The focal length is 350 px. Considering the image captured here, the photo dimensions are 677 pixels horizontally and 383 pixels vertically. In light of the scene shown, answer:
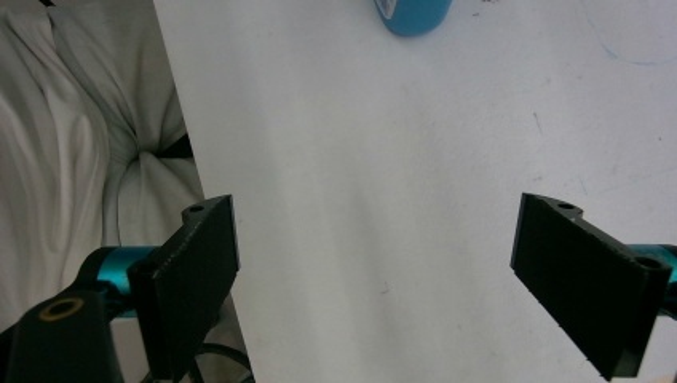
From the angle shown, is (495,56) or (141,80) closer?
(495,56)

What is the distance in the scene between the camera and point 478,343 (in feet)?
0.749

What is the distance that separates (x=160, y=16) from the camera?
0.857 feet

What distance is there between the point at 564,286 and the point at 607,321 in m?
0.013

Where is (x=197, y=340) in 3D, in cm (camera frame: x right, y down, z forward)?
(-3.0, 3.2, 7.4)

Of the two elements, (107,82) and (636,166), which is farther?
(107,82)

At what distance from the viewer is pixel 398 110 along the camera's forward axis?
246 millimetres

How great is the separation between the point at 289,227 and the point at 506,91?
0.592 ft

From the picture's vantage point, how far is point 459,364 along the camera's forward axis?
227 mm

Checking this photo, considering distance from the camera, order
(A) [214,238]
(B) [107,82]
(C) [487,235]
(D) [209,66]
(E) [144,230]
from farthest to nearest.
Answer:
(B) [107,82] > (E) [144,230] > (D) [209,66] > (C) [487,235] > (A) [214,238]

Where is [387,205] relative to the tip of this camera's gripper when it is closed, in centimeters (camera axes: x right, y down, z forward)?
(2.5, 0.3, 12.7)

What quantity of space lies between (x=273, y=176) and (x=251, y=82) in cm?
7.2

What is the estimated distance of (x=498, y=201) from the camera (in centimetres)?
23.7

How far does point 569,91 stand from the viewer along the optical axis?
243 millimetres

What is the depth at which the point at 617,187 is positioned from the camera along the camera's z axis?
235 millimetres

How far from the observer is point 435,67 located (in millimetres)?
248

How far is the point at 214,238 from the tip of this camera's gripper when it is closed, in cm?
4.8

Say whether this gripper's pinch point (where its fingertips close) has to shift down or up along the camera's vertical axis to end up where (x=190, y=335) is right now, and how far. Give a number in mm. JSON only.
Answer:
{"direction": "down", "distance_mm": 23}

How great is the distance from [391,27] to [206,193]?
0.577 ft

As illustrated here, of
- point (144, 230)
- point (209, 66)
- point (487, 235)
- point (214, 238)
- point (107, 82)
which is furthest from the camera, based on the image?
point (107, 82)

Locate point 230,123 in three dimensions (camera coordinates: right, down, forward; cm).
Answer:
(-7.7, -4.9, 25.0)

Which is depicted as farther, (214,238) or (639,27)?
(639,27)

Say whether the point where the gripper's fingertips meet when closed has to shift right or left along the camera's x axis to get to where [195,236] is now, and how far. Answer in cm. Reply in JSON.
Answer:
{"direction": "left", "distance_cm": 4.0}

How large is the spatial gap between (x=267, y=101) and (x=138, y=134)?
0.250 m

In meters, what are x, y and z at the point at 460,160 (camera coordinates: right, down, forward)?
(0.085, -0.021, 0.241)

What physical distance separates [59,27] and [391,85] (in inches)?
14.48

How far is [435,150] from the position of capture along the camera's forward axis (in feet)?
0.794
